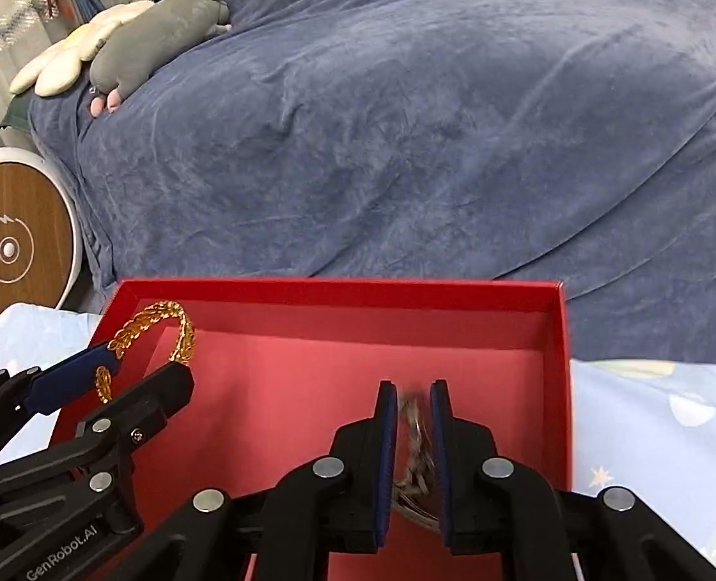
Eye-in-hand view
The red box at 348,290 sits 6.6 in from the camera.
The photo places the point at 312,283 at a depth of 6.7 in.
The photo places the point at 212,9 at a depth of 32.9 in.
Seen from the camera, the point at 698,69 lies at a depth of 12.8 in.
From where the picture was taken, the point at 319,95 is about 21.8 in away.
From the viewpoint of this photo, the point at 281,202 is 28.2 in away.
